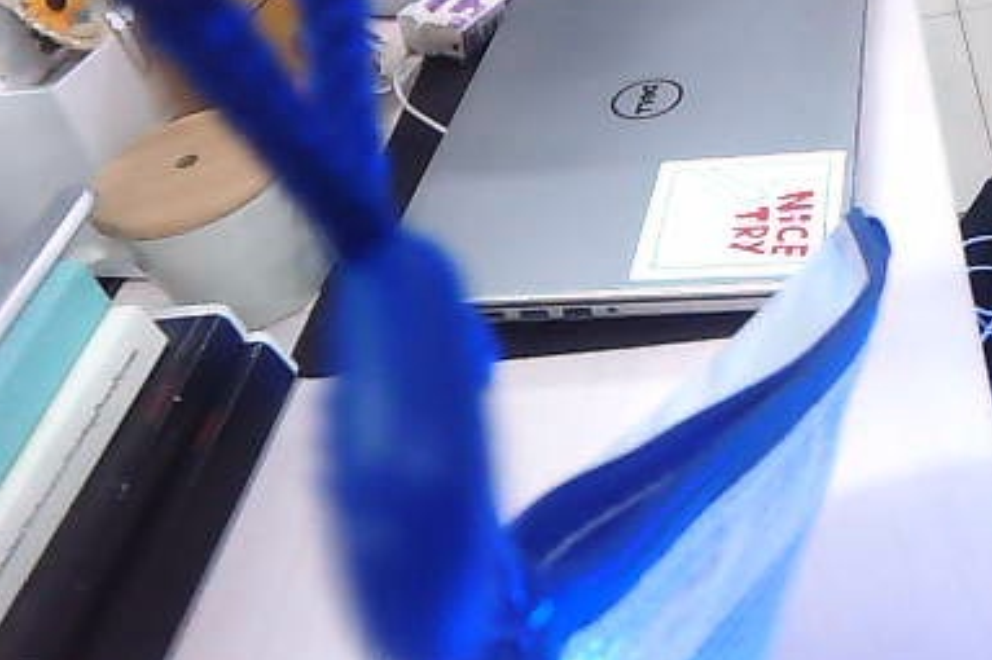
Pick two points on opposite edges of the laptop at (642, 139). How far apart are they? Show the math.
Actual size ~ 22.6 cm
Opposite edges: (433, 156), (857, 122)
Apparent size = sqrt((857 - 433)**2 + (156 - 122)**2) = 425 px
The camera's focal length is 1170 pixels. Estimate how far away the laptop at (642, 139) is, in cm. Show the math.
Distance = focal length * actual size / apparent size = 1170 * 22.6 / 425 = 62.2 cm
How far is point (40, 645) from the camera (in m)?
0.410
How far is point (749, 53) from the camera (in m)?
0.654
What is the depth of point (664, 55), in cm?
67.1
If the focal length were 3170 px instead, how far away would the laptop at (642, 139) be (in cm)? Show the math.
Distance = focal length * actual size / apparent size = 3170 * 22.6 / 425 = 168.6 cm
